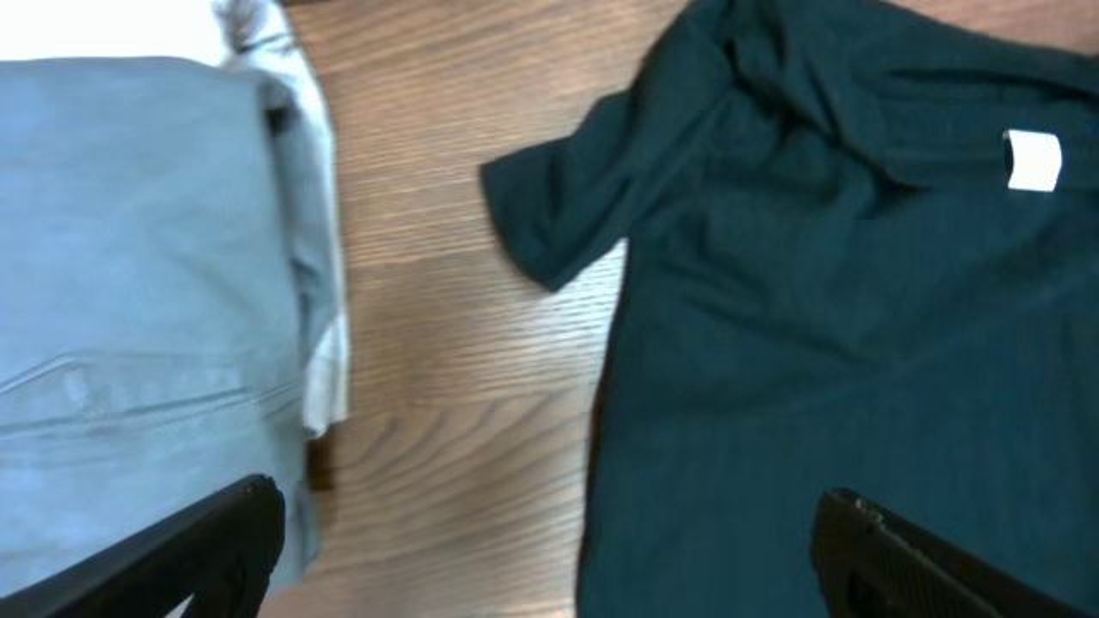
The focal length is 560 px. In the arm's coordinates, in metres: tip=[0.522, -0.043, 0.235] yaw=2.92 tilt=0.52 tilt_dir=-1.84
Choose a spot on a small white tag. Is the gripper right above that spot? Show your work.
Small white tag: at (1036, 146)
Spot straight below the gripper: (537, 392)
Gap right in the image ≈ 0.295 m
Gap up in the image ≈ 0.150 m
Image right, in the arm's axes = (cos(yaw), sin(yaw)) = (cos(2.92), sin(2.92)) = (-0.976, 0.220)
Image up, in the arm's axes = (-sin(yaw), cos(yaw)) = (-0.220, -0.976)
Move = gap right · image right + gap up · image up = 0.295 · (-0.976, 0.220) + 0.150 · (-0.220, -0.976) = (-0.321, -0.082) m
New position = tip + move = (0.522, -0.043) + (-0.321, -0.082) = (0.201, -0.125) m
Length of the move = √((-0.321)² + (-0.082)²) = 0.331 m
Lined up (within 0.02 m)? 0.331 ≥ 0.02, so no
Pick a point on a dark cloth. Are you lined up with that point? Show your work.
Dark cloth: at (856, 335)
Spot straight below the gripper: (537, 392)
Gap right in the image ≈ 0.191 m
Gap up in the image ≈ 0.036 m
Image right, in the arm's axes = (cos(yaw), sin(yaw)) = (cos(2.92), sin(2.92)) = (-0.976, 0.220)
Image up, in the arm's axes = (-sin(yaw), cos(yaw)) = (-0.220, -0.976)
Move = gap right · image right + gap up · image up = 0.191 · (-0.976, 0.220) + 0.036 · (-0.220, -0.976) = (-0.194, 0.007) m
New position = tip + move = (0.522, -0.043) + (-0.194, 0.007) = (0.328, -0.036) m
Length of the move = √((-0.194)² + 0.007²) = 0.194 m
Lined up (within 0.02 m)? 0.194 ≥ 0.02, so no
